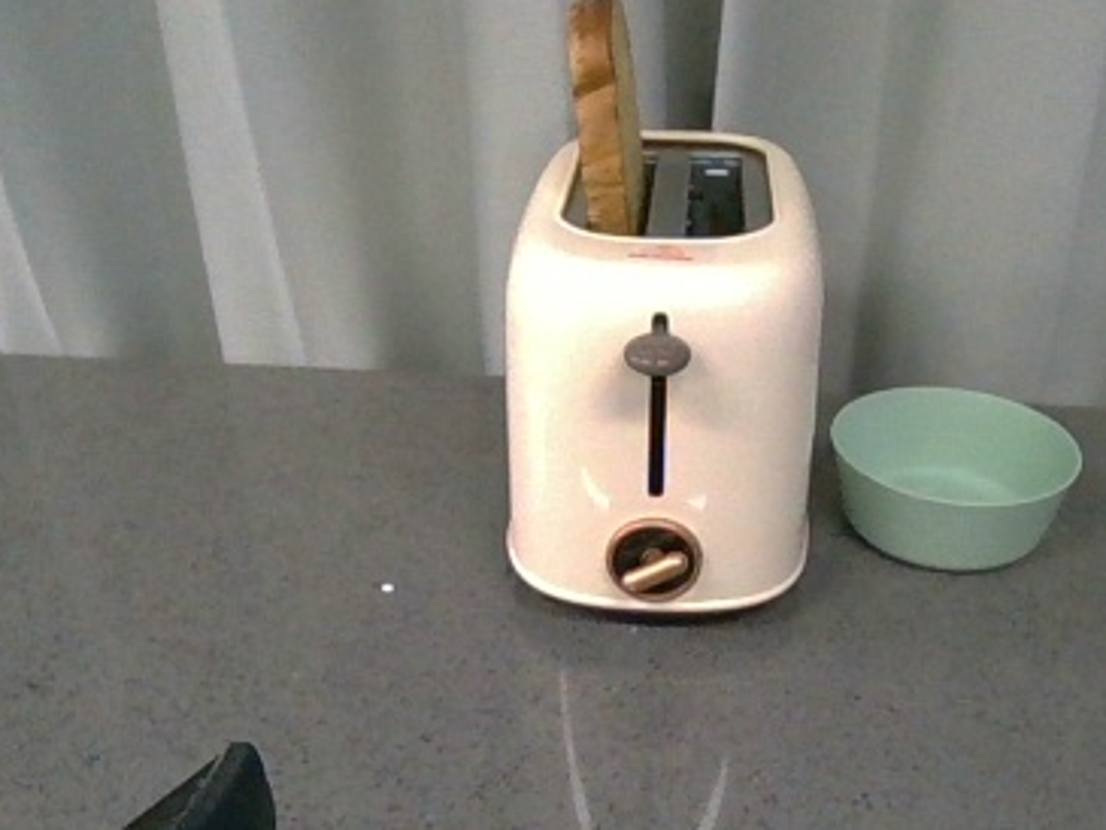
From this photo, how wide is the toaster at column 659, row 371? (Unit: m)

Approx. 0.123 meters.

how far away is the green bowl at column 977, row 510 from the camera in this shot
(Unit: m)

Approx. 0.544 meters.

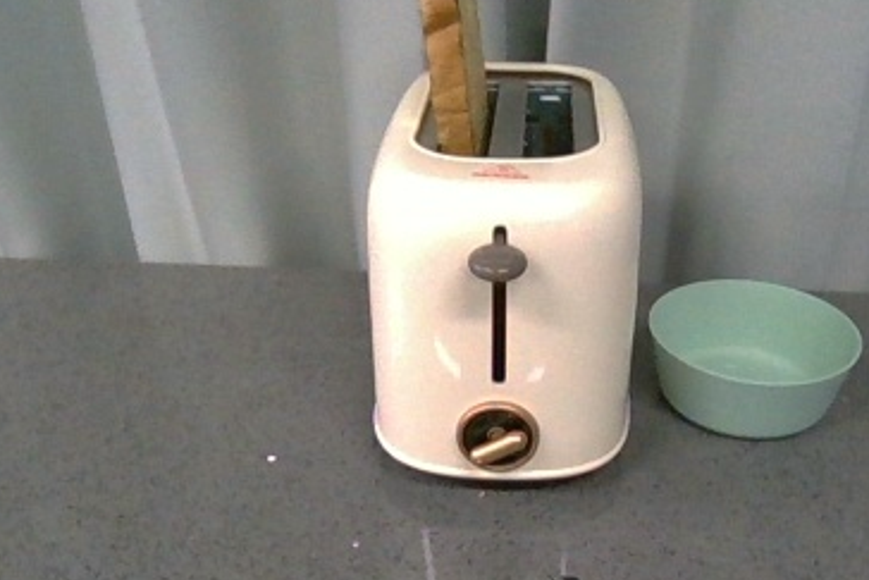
From this photo, how wide is the green bowl at column 753, row 356? (Unit: m)

Approx. 0.114 meters.

how far away is the toaster at column 504, row 254 from the camera in this shot
(Unit: m)

Approx. 0.394 meters.

